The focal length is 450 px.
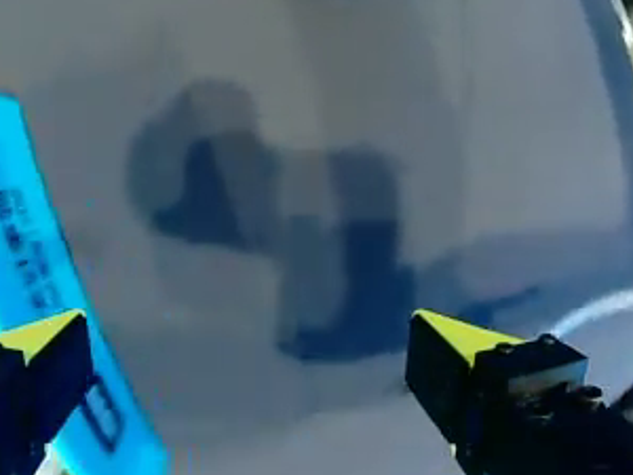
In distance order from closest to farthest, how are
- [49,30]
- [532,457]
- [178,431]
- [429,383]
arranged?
[532,457] < [429,383] < [49,30] < [178,431]

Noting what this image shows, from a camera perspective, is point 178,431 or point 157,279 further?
point 178,431

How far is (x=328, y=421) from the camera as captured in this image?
0.409 m

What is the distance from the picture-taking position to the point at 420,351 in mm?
104

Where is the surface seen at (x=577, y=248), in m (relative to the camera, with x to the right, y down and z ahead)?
(0.289, 0.025, 0.437)

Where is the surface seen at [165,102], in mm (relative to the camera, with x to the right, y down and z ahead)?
(-119, -105, 327)

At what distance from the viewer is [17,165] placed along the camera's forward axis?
0.909ft

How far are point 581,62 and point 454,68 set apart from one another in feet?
0.571

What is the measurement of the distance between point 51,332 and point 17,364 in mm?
18

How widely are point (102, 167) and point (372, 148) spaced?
22.4cm

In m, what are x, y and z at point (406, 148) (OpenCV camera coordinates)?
(0.078, -0.074, 0.374)

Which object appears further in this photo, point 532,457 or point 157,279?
point 157,279

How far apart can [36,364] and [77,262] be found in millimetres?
295

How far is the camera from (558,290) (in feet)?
1.445

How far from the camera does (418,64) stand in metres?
0.363

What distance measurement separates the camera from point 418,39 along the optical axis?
1.180ft

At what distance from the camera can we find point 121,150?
12.86 inches

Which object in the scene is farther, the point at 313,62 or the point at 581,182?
the point at 581,182

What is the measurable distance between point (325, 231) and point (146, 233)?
0.147 meters

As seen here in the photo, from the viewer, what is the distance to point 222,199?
0.350m

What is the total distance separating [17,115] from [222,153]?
177mm

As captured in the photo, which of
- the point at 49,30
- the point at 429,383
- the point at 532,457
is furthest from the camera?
the point at 49,30

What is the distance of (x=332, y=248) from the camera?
1.235 feet
